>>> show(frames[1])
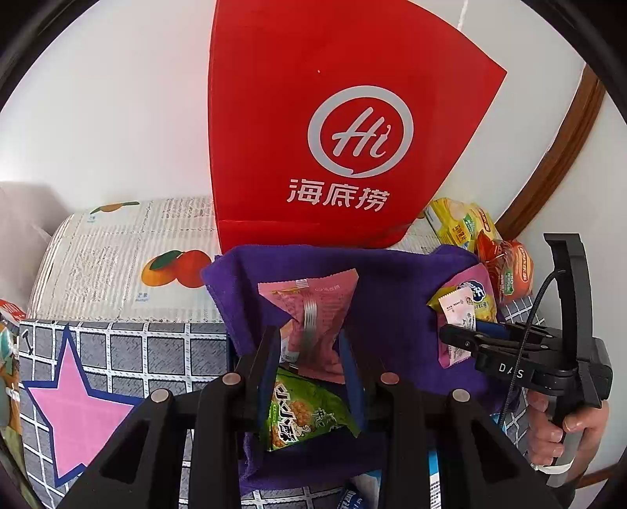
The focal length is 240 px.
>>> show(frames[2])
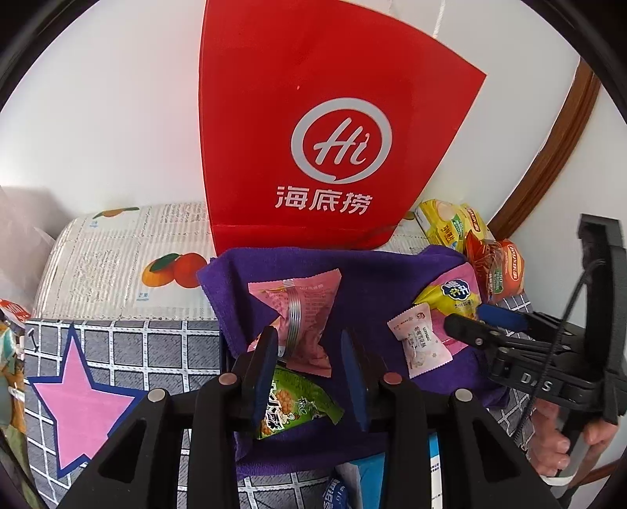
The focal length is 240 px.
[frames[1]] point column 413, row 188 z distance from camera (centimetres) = 21
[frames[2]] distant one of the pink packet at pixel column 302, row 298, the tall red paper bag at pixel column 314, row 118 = pink packet
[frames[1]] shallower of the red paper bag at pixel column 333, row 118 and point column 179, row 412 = point column 179, row 412
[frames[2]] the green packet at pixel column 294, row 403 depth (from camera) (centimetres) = 15
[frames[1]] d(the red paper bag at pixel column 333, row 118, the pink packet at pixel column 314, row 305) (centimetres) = 14
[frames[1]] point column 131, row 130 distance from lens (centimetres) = 19
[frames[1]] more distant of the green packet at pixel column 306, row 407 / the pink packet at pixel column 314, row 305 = pink packet
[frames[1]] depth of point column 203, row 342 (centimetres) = 20
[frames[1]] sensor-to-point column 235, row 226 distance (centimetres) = 23
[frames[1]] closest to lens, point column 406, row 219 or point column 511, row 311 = point column 406, row 219
